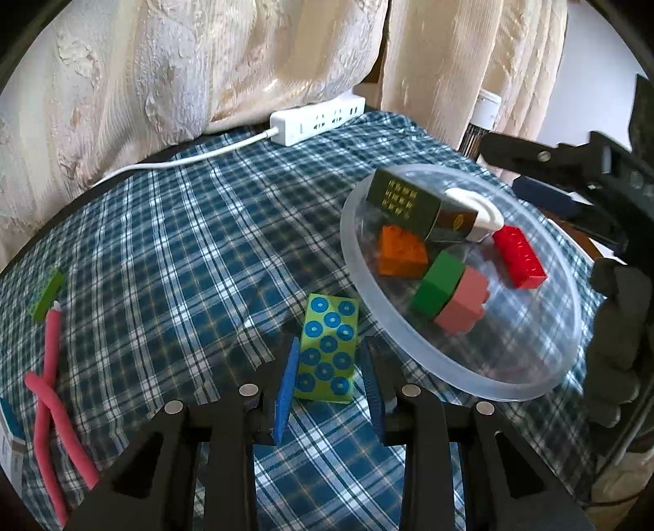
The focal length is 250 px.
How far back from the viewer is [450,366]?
10.5 centimetres

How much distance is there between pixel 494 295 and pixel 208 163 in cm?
33.7

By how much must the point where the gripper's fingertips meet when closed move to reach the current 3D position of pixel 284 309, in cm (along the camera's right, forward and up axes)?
(-2.7, 2.7, 1.4)

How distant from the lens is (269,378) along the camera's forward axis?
8.7 cm

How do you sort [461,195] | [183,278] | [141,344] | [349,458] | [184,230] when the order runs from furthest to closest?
[461,195] → [184,230] → [183,278] → [141,344] → [349,458]

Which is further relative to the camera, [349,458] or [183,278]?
[183,278]

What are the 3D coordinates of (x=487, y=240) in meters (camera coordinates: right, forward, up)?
(0.159, 0.212, 0.036)

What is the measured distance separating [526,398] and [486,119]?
0.617 m

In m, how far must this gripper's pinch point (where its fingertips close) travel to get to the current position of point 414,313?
0.067

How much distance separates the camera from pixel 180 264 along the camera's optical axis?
174 millimetres

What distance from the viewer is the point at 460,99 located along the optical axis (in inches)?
14.48

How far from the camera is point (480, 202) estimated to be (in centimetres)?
21.5

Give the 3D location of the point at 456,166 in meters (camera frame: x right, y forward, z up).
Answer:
(0.185, 0.302, 0.158)

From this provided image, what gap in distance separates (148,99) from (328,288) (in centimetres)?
30.5

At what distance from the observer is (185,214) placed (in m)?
0.207

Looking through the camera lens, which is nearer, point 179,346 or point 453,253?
point 179,346

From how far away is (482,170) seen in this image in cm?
30.8

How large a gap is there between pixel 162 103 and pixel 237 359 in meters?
0.304

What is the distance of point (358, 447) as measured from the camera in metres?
0.111

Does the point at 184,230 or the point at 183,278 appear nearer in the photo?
the point at 183,278

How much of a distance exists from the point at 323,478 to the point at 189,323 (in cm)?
12.4

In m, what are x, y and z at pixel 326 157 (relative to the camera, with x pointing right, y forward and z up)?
(-0.002, 0.279, 0.144)

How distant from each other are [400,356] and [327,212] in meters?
0.136

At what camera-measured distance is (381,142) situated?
31.8 cm

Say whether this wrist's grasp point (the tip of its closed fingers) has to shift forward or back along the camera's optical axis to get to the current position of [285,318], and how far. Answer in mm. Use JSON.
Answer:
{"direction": "forward", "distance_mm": 23}

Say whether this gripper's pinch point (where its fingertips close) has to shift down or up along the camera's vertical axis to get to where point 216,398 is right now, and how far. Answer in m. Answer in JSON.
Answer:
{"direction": "down", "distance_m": 0.033}

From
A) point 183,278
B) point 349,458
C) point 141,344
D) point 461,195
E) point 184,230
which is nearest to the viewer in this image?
point 349,458
